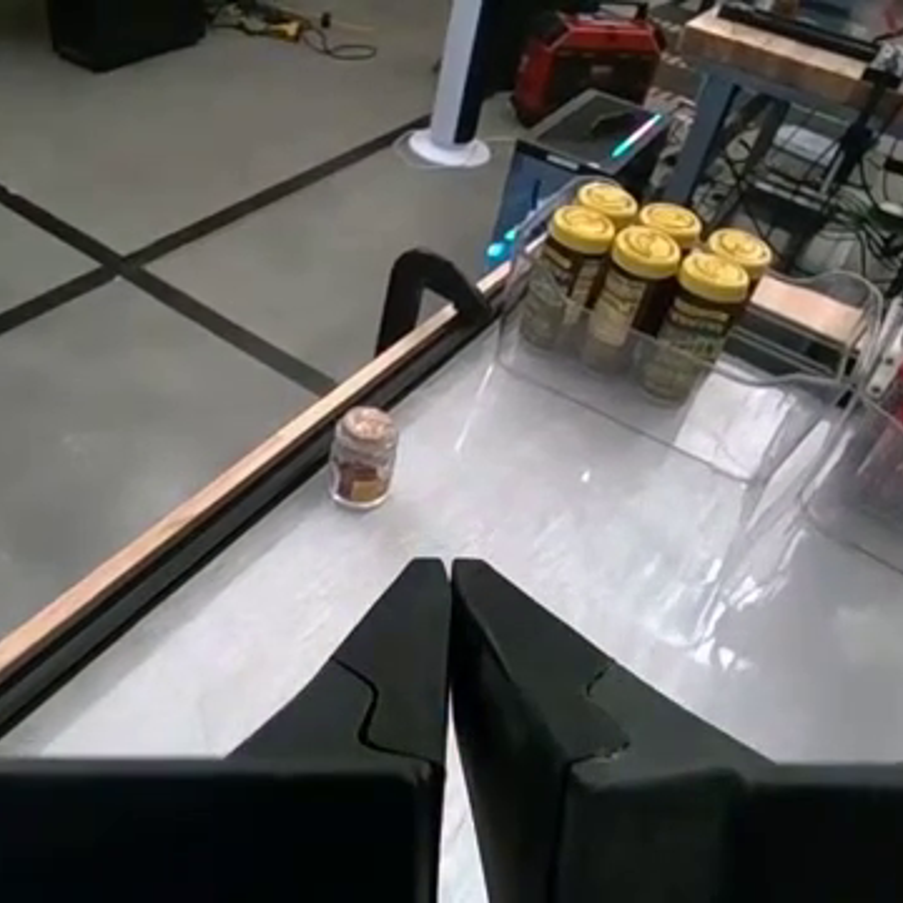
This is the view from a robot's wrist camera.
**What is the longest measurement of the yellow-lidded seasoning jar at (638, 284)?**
about 10.8 centimetres

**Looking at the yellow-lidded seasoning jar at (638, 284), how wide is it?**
about 4.9 centimetres

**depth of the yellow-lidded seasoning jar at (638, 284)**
about 59.6 centimetres

